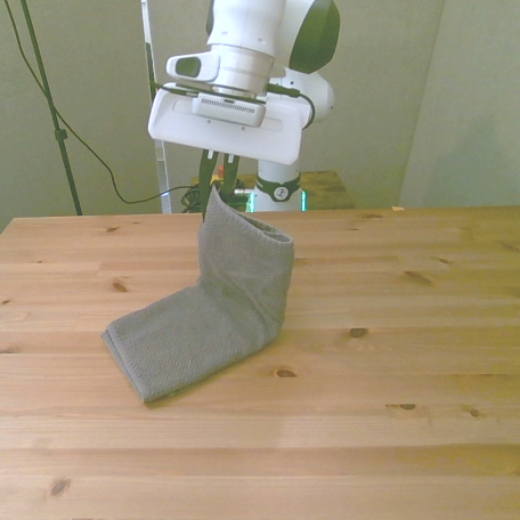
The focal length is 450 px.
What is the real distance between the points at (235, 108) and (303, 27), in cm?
14.5
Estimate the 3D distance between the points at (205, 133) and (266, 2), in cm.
16.4
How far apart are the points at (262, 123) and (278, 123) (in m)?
0.020
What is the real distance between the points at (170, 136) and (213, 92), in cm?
7.7
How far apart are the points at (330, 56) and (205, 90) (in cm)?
19.0
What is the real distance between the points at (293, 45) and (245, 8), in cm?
11.2
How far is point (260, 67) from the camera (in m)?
0.539
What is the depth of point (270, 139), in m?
0.576
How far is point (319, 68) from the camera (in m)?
0.632
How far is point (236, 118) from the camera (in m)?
0.574
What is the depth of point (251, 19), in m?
0.519
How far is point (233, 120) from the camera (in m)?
0.575
